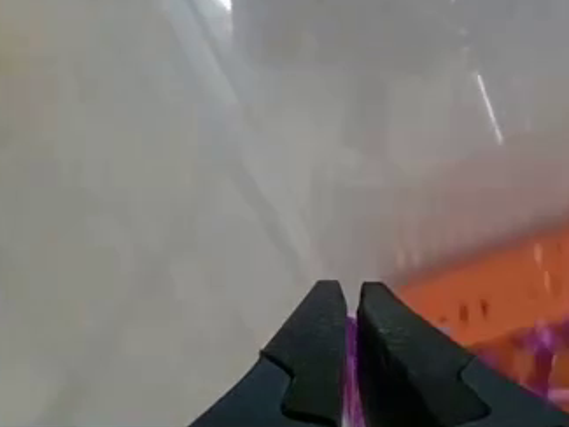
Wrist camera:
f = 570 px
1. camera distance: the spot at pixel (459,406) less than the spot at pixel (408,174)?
Yes.
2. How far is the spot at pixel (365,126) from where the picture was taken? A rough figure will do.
I'd estimate 194 mm.
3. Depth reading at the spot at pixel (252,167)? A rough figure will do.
Roughly 206 mm.
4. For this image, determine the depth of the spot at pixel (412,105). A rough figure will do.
About 188 mm.
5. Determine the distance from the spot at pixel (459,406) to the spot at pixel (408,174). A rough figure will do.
Somewhere around 143 mm.
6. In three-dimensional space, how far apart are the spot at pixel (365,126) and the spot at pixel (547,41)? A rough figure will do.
Estimated: 63 mm.
